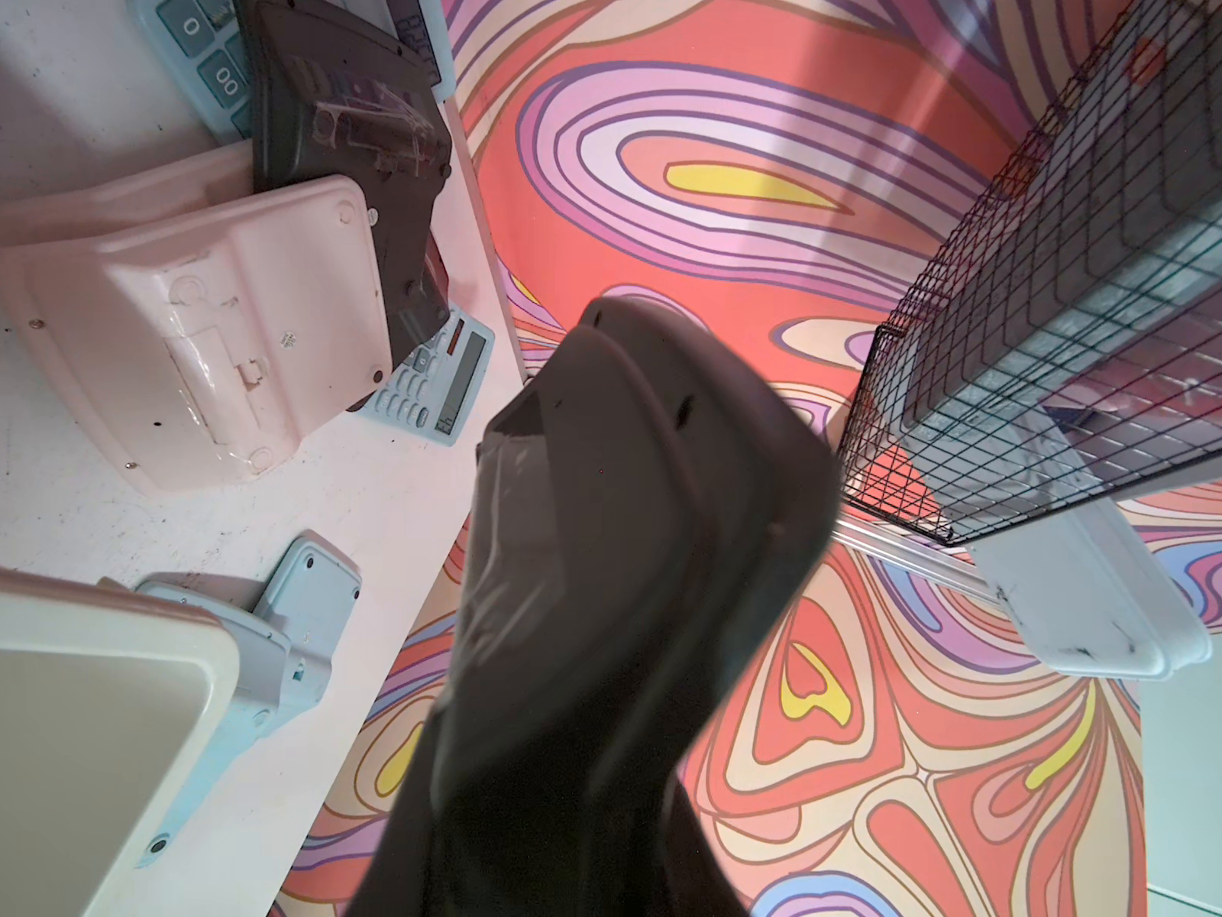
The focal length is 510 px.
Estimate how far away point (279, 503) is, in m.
0.375
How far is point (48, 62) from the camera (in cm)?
18.8
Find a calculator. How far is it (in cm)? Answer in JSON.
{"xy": [428, 393], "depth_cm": 47.2}
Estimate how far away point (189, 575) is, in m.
0.321
